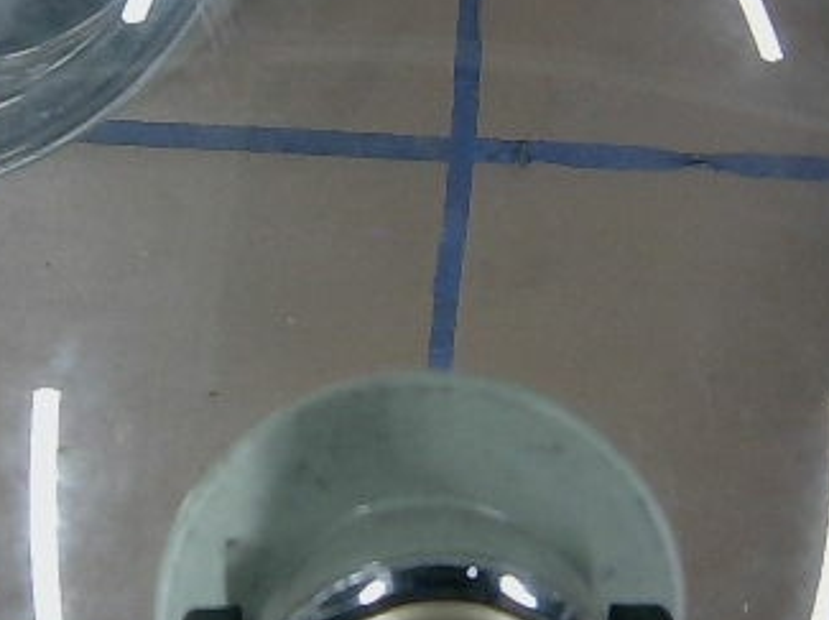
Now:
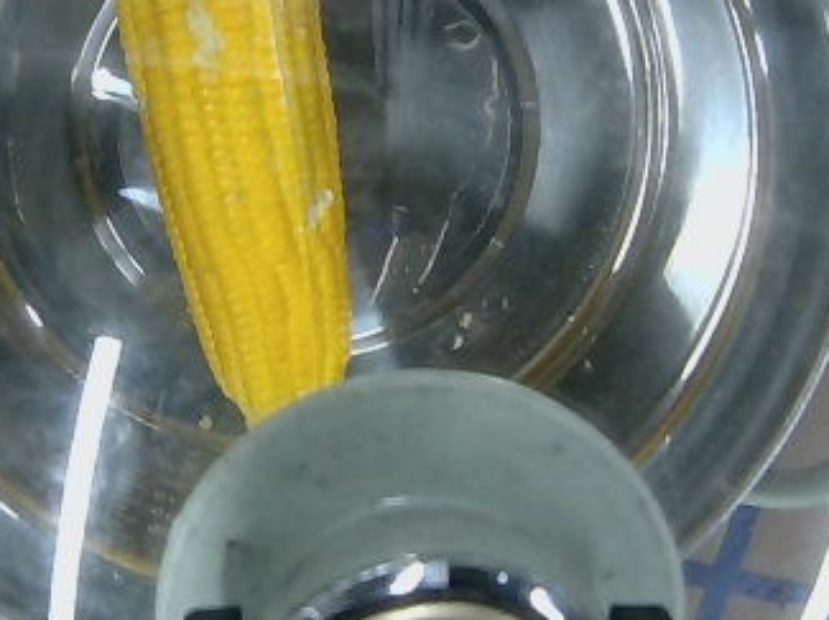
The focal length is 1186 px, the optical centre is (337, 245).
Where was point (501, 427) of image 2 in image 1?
moved
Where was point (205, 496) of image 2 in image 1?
moved
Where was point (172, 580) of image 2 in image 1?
moved
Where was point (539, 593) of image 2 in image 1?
moved
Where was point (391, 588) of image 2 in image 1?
moved
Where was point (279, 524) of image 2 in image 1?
moved
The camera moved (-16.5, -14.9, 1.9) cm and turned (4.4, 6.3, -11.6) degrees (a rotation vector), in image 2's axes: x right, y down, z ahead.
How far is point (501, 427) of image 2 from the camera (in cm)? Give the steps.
Same point in image 1: it moved, so can't triangulate
Depth by eye ~ 15.5 cm
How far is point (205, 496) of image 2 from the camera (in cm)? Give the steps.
Same point in image 1: it moved, so can't triangulate
Depth by eye ~ 15.6 cm
